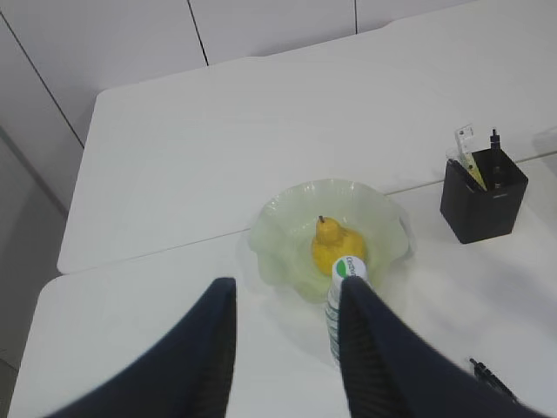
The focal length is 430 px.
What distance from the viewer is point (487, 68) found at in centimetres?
90.8

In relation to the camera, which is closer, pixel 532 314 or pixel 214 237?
pixel 532 314

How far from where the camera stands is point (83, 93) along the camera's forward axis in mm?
1118

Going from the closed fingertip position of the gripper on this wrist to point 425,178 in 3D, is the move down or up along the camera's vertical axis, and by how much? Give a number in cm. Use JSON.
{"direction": "up", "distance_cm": 5.8}

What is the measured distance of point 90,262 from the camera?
0.697m

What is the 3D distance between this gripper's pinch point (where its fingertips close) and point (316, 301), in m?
0.469

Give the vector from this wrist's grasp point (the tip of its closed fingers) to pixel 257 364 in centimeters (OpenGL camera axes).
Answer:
(-2.9, -17.7, -40.8)

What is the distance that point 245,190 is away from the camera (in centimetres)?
76.1

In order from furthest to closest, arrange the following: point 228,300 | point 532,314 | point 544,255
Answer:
point 544,255
point 532,314
point 228,300

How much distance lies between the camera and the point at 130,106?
1.041 m

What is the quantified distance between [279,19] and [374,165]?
1.723 feet

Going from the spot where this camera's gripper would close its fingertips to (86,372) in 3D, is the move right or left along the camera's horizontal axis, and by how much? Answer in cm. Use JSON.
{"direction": "left", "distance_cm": 25.2}

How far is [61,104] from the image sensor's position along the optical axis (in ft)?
3.703

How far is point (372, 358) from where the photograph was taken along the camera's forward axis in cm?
8.5

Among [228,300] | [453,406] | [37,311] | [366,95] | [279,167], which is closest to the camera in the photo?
[453,406]

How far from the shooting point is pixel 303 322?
1.832 feet

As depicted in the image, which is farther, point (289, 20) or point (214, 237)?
point (289, 20)

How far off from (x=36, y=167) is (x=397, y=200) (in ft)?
3.457

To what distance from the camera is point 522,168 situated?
0.691m

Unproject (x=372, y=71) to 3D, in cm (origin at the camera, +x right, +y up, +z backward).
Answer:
(21.0, 27.9, -97.5)

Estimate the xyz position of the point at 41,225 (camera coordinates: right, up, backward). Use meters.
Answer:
(-0.698, -0.091, -1.268)

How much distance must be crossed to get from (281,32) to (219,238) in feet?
2.096

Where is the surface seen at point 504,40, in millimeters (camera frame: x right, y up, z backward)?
(508, 348, -975)

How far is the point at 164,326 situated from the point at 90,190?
37.3 cm

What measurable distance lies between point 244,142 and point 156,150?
0.618ft

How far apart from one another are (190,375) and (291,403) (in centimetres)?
46.7
